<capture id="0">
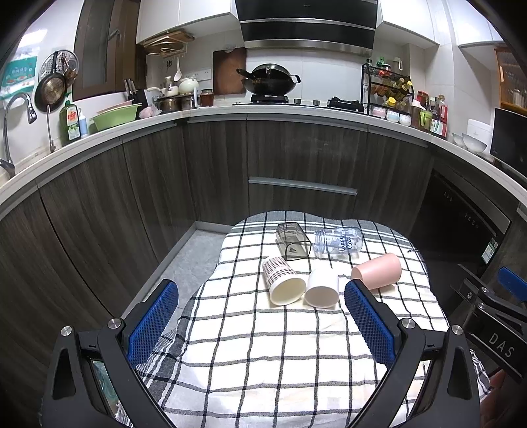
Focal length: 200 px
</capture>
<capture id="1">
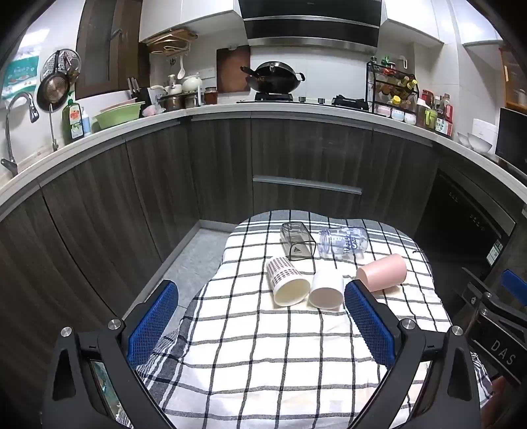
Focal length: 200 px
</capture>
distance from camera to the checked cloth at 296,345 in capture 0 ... 11.9 inches.
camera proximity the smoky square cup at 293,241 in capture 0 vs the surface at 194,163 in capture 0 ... The smoky square cup at 293,241 in capture 0.
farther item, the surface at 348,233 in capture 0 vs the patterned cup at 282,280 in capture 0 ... The surface at 348,233 in capture 0.
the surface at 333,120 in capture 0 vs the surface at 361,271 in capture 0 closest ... The surface at 361,271 in capture 0.
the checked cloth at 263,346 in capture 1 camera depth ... 11.8 inches.
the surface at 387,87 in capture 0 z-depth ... 34.7 inches.
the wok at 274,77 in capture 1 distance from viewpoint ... 34.3 inches.
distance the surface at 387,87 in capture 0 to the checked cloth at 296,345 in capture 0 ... 56.5 inches.
